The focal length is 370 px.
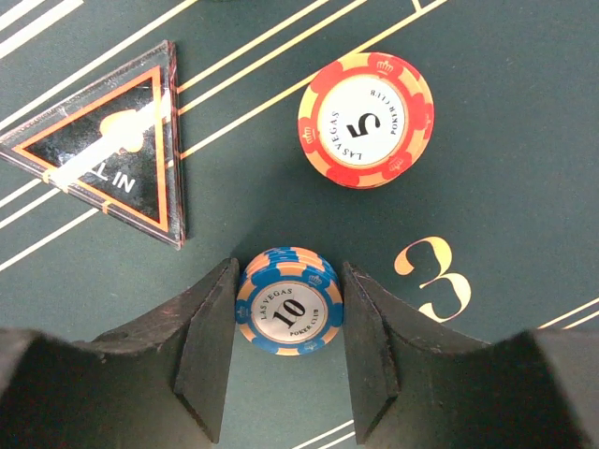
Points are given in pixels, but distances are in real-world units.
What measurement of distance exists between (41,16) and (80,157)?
4.4 centimetres

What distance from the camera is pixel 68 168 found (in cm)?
12.5

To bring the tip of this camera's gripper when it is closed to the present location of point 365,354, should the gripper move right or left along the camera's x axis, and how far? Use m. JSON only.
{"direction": "right", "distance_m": 0.021}

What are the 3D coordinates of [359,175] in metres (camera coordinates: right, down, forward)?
(0.020, -0.015, 0.118)

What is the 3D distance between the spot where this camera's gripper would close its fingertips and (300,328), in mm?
25

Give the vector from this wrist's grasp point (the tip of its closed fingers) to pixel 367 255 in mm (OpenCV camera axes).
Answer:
(32, -5, 3)

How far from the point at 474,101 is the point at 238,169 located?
91mm

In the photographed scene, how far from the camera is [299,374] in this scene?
17.0 cm

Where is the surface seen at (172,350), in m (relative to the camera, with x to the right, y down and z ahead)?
(-0.023, 0.023, 0.067)

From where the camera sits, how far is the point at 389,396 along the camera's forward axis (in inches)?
2.92

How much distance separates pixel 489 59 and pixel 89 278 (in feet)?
0.567

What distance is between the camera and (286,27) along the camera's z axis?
12.2 cm

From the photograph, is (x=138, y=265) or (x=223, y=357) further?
(x=138, y=265)

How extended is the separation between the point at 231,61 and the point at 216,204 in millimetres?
51

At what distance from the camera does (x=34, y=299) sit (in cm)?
14.7

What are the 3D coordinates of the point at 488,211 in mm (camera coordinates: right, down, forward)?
(78, -5, 151)

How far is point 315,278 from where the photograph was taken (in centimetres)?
12.9

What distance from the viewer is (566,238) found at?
15.8 cm

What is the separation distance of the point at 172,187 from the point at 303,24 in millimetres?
71

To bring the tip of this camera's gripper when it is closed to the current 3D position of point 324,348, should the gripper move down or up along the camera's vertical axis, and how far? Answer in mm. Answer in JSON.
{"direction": "down", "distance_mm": 38}

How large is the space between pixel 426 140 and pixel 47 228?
0.460 feet

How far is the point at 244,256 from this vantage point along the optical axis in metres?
0.148

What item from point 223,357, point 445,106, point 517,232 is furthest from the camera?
point 517,232

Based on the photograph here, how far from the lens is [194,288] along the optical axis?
0.108 meters

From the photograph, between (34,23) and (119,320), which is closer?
(34,23)

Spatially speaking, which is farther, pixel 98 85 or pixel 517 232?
pixel 517 232

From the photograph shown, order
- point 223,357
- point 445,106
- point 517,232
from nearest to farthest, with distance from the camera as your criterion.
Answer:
1. point 223,357
2. point 445,106
3. point 517,232
